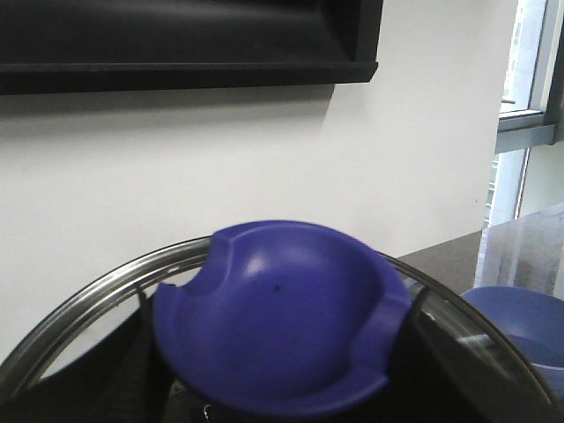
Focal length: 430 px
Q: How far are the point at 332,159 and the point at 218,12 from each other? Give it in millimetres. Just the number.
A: 257
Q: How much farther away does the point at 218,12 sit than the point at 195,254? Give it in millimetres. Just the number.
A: 243
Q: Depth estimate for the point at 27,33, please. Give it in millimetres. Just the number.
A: 344
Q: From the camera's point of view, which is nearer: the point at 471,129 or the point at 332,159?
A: point at 332,159
